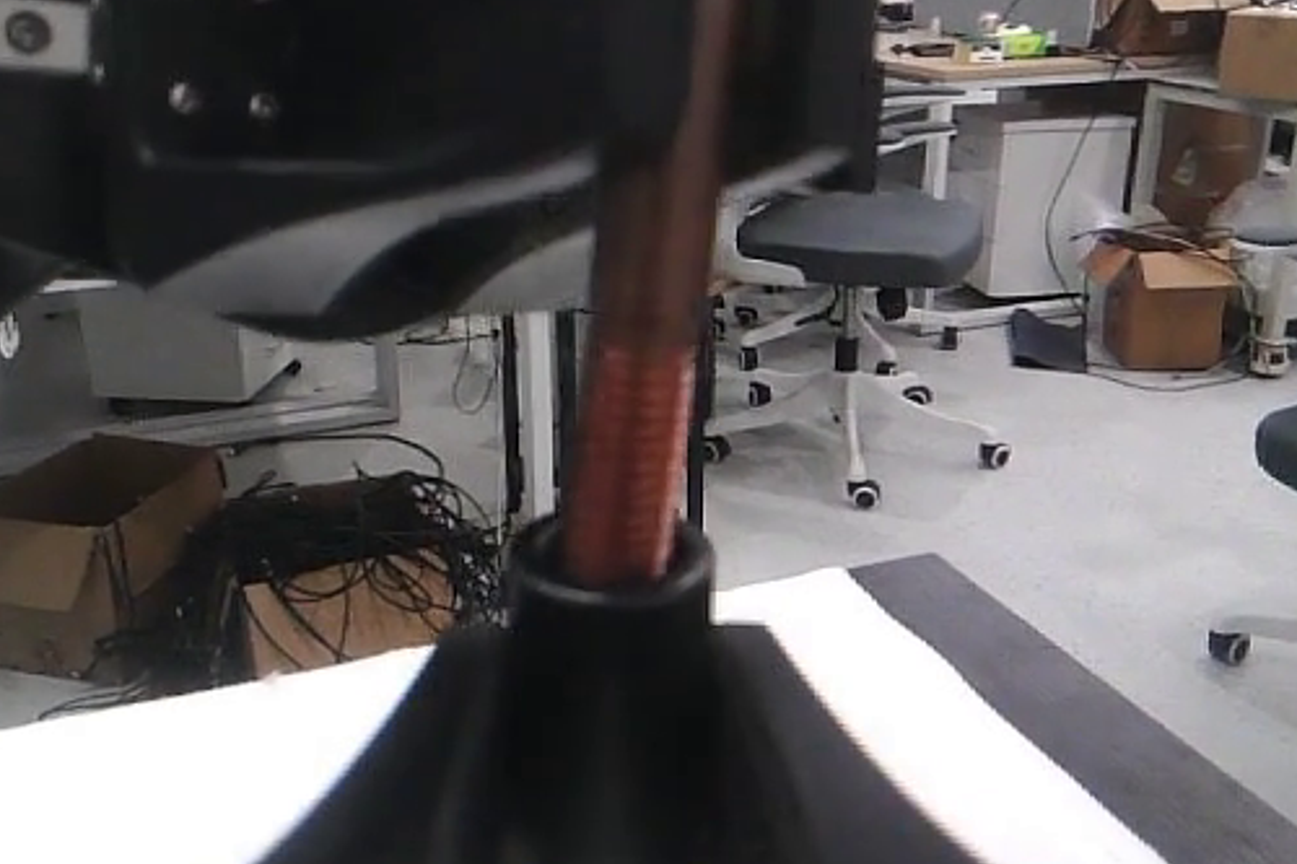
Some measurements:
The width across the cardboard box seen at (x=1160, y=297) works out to 33.9cm.
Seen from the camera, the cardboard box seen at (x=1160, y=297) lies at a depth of 320.9cm.
